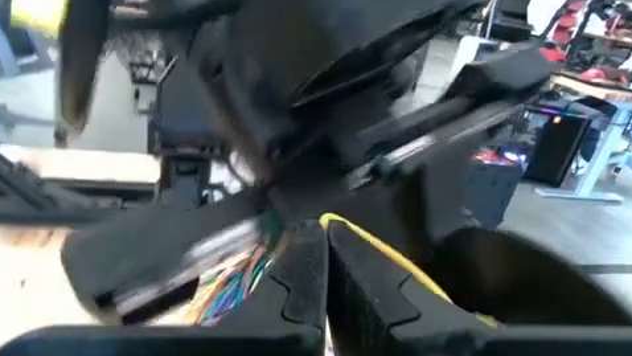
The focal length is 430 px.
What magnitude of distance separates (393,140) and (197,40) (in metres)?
0.080

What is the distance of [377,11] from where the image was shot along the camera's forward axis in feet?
0.309

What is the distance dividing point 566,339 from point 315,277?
4.3 cm

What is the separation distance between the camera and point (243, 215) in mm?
131

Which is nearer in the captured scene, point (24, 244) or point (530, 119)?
point (24, 244)

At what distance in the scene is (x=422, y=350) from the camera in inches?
2.00

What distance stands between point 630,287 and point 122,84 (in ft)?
11.083

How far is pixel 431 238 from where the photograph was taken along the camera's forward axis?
13.7 centimetres

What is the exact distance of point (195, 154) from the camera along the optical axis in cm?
43.1

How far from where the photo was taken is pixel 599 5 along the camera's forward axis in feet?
10.280

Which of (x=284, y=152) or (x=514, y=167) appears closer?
(x=284, y=152)

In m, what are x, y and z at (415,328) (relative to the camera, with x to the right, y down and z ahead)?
(0.013, 0.020, 0.059)

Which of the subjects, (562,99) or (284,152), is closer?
(284,152)

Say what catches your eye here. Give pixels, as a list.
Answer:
- yellow strand (389,254)

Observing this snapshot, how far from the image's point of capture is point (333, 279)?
0.087m

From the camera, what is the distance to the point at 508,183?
7.191ft

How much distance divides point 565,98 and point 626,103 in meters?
0.408

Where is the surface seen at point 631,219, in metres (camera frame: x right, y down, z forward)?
(2.013, 0.261, 2.883)
